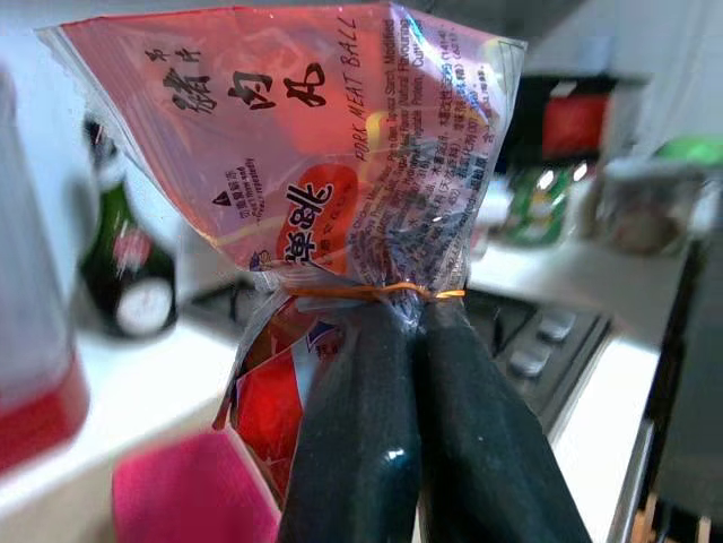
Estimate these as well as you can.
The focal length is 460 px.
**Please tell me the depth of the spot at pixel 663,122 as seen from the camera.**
87.2 cm.

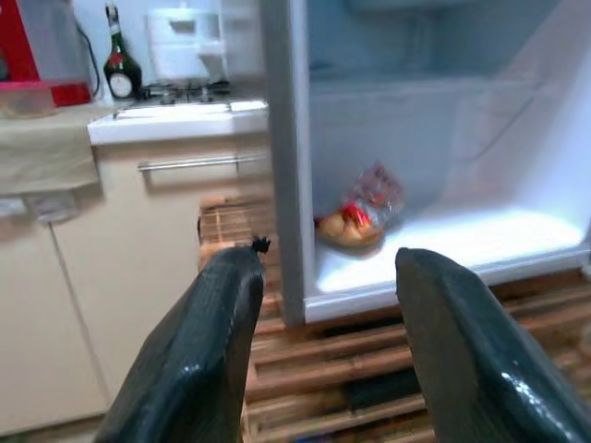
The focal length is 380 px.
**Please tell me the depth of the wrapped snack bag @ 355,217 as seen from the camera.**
42.9 cm.

